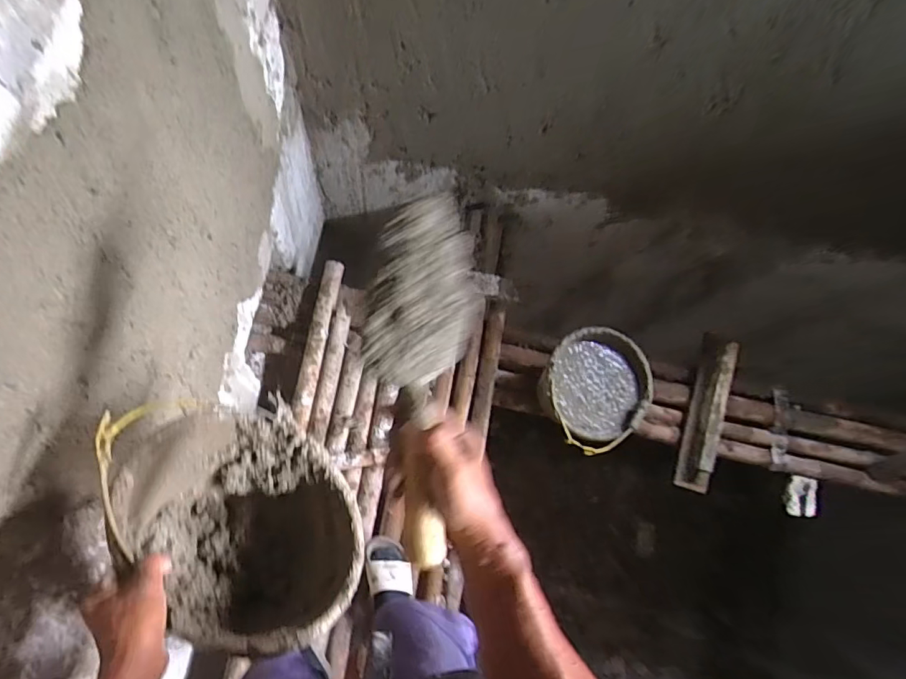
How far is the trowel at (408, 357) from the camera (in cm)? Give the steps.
Edges: (456, 200), (411, 560)
Real size: about 30.9 cm
Size in pixels = sqrt((456 - 411)^2 + (560 - 200)^2) = 363 px
Focal length: about 480 px
Distance from the camera = focal length * real size / size in pixels = 480 * 30.9 / 363 = 40.9 cm
